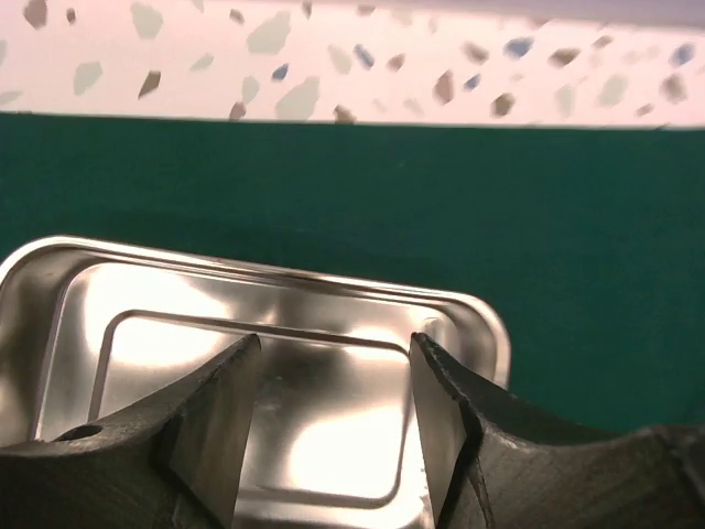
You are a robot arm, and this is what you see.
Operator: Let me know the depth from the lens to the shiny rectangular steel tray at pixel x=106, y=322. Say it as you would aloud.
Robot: Two hundred thirty-one millimetres
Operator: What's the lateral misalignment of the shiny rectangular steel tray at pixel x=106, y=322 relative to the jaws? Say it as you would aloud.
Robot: Left: one hundred twenty-nine millimetres
